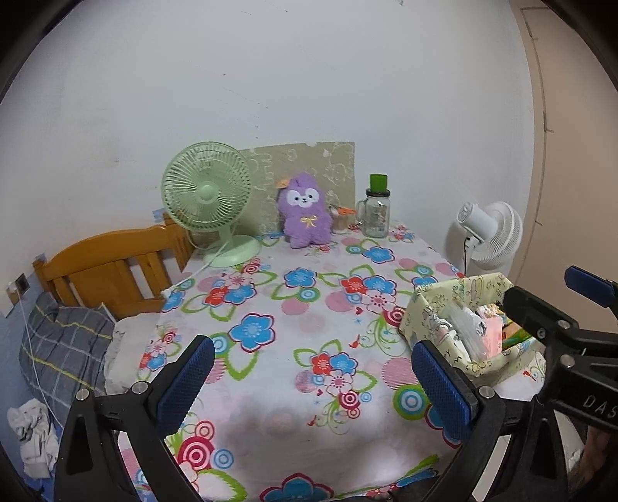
### Express the location of the green lid relative to the camera as a 3D vector in mm, with the axes being x right, y up, z backward.
(186, 255, -627)

### Give me the signed offset of the purple plush toy from the camera along each of the axes x right, y up, z backward, in mm.
(-28, 189, -653)

